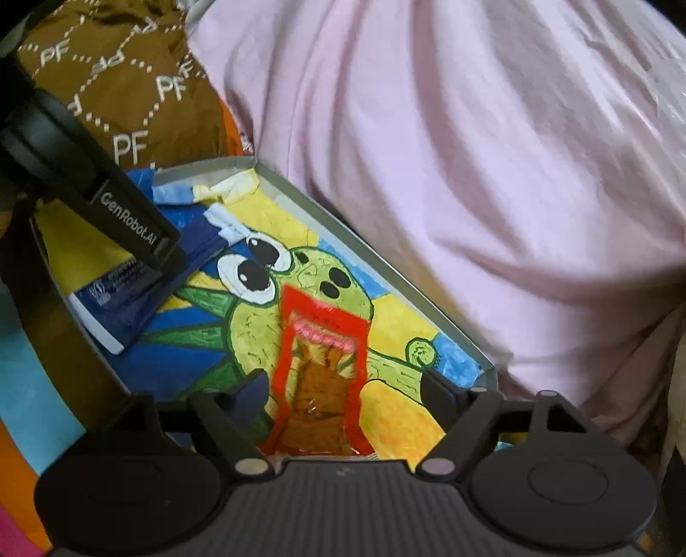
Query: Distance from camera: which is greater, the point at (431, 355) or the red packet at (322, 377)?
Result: The point at (431, 355)
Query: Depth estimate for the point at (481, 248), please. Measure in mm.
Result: 294mm
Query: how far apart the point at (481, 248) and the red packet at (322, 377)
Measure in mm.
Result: 201mm
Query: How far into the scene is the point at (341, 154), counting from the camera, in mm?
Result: 297mm
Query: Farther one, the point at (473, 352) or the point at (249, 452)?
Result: The point at (473, 352)
